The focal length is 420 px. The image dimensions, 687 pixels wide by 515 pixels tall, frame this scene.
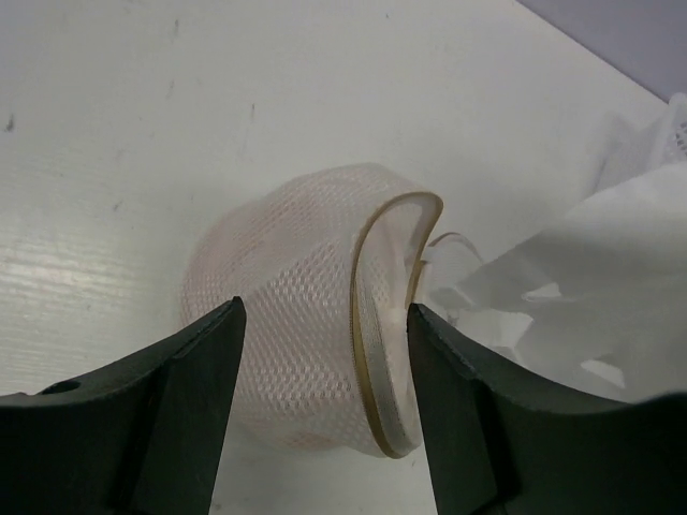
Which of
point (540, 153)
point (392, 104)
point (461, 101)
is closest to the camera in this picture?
point (392, 104)

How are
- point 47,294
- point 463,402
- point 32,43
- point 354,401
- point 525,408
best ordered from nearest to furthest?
point 525,408 → point 463,402 → point 354,401 → point 47,294 → point 32,43

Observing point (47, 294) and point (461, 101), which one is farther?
point (461, 101)

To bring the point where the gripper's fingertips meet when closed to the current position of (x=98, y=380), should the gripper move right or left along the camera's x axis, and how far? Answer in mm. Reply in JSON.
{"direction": "left", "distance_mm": 41}

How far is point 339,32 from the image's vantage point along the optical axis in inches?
16.24

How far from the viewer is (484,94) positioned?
19.61 inches

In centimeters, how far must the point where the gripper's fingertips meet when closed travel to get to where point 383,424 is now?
5.9

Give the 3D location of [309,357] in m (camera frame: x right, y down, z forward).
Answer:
(-0.014, 0.043, 0.185)

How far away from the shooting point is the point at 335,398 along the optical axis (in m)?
0.177

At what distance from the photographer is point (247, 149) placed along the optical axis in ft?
1.123

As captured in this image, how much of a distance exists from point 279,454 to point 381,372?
0.178m

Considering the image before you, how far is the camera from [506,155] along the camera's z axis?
0.495 meters

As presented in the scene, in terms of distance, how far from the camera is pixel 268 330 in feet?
0.655

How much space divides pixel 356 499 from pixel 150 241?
0.251 meters

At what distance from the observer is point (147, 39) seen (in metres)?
0.322

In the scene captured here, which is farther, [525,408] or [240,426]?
[240,426]

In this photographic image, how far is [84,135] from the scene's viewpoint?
0.288m

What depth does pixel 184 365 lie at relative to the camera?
0.308 feet

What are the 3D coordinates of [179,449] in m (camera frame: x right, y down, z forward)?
(-0.036, 0.041, 0.091)

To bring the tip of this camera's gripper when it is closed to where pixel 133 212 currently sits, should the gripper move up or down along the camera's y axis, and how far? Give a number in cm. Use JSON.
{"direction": "up", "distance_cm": 5.1}

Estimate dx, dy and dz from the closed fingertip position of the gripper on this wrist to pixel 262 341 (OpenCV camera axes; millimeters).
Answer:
(-32, 21, 52)

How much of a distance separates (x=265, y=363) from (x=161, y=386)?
12.0 cm

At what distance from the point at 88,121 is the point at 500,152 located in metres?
0.416

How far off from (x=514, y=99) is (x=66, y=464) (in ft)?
1.903

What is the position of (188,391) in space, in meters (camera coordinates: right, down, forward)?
(-0.035, 0.030, 0.097)

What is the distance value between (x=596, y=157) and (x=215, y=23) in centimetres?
52.6
